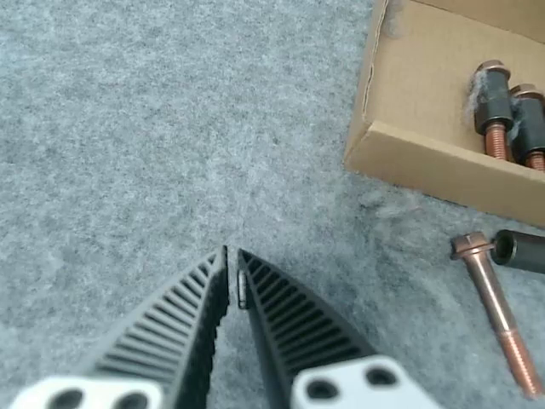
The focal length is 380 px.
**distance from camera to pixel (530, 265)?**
Around 18.2cm

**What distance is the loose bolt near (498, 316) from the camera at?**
Around 17.4cm

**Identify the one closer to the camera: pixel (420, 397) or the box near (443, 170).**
Pixel (420, 397)

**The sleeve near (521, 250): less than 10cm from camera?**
No

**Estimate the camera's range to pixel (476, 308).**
Around 18.0cm

